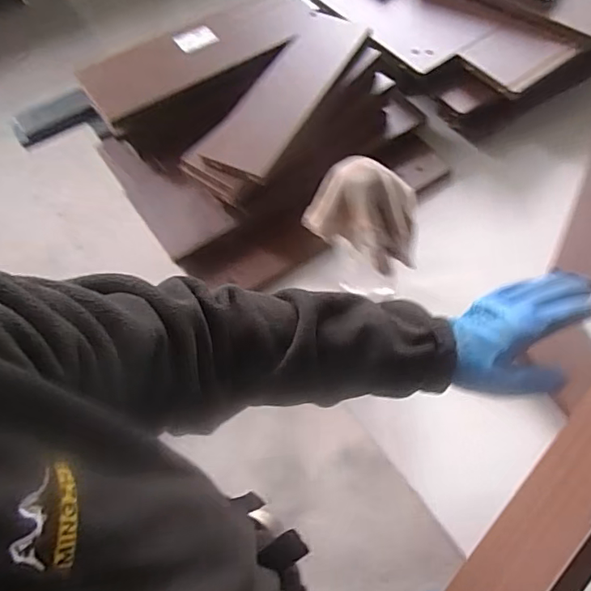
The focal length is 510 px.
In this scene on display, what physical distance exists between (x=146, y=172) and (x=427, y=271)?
1.614 ft

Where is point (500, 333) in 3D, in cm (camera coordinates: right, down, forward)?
(18.6, 3.4, 43.2)

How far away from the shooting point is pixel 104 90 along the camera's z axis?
35.77 inches

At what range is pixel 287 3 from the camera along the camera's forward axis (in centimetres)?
95.6

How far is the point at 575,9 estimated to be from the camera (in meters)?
0.884

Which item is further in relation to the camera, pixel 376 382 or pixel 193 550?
pixel 376 382

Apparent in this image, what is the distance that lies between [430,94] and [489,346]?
0.647 metres

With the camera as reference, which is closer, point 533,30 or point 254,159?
point 254,159

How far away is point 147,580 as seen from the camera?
0.253 m

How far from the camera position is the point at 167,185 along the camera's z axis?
91.1 cm

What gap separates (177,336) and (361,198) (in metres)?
0.298

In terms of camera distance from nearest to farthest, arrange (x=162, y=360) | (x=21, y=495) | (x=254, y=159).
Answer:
(x=21, y=495), (x=162, y=360), (x=254, y=159)

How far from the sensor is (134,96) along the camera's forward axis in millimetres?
909

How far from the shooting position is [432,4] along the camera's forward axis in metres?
0.986

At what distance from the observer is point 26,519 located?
8.70 inches

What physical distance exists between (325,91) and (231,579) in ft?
2.361

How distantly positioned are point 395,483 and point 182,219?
0.976 meters

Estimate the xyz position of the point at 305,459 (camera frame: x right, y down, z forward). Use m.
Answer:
(0.043, 0.516, 1.584)

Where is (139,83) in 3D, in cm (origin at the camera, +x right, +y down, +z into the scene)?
(-23.5, -33.4, 91.0)

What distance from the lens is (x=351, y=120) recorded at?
0.861 metres

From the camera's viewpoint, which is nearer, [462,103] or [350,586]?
[462,103]

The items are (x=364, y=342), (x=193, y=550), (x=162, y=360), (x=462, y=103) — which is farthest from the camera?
(x=462, y=103)

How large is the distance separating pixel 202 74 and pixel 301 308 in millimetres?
611
